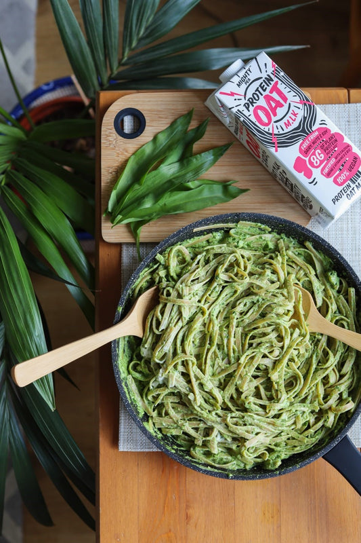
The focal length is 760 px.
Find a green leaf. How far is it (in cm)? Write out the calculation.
Location: (196, 62)
Endpoints: (116, 74), (302, 45)
Span in pixels = √((302 − 116)² + (74 − 45)²) = 188 px
Physical span ≈ 24.1 cm
Depth = focal length × physical span ÷ span in pixels = 760 × 24.1 ÷ 188 = 97.4 cm
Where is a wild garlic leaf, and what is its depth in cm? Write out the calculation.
Location: (147, 159)
Endpoints: (107, 210), (191, 110)
Span in pixels = √((191 − 107)² + (210 − 110)²) = 131 px
Physical span ≈ 15.9 cm
Depth = focal length × physical span ÷ span in pixels = 760 × 15.9 ÷ 131 = 92.2 cm
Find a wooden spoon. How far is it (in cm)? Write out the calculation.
Location: (87, 343)
Endpoints: (14, 380), (158, 298)
Span in pixels = √((158 − 14)² + (380 − 298)²) = 166 px
Physical span ≈ 17.8 cm
Depth = focal length × physical span ÷ span in pixels = 760 × 17.8 ÷ 166 = 81.5 cm
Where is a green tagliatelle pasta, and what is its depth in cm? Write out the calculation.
Location: (242, 349)
Endpoints: (236, 225), (248, 467)
Span in pixels = √((248 − 236)² + (467 − 225)²) = 242 px
Physical span ≈ 27.7 cm
Depth = focal length × physical span ÷ span in pixels = 760 × 27.7 ÷ 242 = 87.0 cm
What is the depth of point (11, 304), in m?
0.880
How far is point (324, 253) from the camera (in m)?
0.884
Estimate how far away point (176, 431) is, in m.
0.883
